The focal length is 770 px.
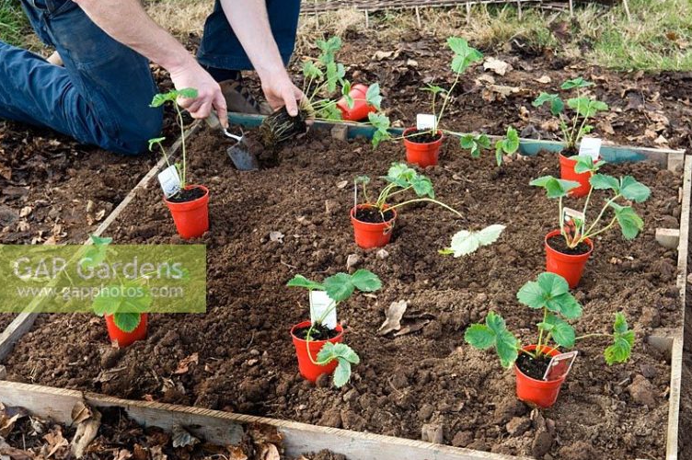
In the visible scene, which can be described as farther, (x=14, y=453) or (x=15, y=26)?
(x=15, y=26)

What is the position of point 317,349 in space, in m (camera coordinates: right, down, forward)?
(-0.08, 0.34, 2.17)

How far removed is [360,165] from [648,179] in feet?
4.10

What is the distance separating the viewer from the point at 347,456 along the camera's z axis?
2.04m

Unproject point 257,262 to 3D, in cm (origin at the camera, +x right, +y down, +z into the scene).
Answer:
(-33, 12, 283)

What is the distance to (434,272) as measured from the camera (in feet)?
9.03

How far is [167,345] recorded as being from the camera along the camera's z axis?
2.39 meters

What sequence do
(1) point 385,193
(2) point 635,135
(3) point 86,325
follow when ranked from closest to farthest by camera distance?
(3) point 86,325 < (1) point 385,193 < (2) point 635,135

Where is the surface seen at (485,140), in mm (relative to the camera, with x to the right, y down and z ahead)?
(591, -380, 3261)

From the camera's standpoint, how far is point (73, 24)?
330 centimetres

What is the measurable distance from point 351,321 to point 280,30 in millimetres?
2087

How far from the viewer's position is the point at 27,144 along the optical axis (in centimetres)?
395

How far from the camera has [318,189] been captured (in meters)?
3.29

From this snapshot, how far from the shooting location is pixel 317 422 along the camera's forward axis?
2.12m

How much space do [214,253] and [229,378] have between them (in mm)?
728

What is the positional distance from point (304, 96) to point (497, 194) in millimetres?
1040

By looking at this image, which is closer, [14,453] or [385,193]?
[14,453]

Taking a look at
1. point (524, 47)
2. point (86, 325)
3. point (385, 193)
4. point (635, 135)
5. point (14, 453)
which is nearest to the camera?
point (14, 453)

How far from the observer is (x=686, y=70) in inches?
186

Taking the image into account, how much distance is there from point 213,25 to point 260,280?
171 centimetres

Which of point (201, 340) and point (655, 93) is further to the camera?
point (655, 93)

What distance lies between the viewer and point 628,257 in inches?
111

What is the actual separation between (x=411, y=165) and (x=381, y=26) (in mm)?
2315
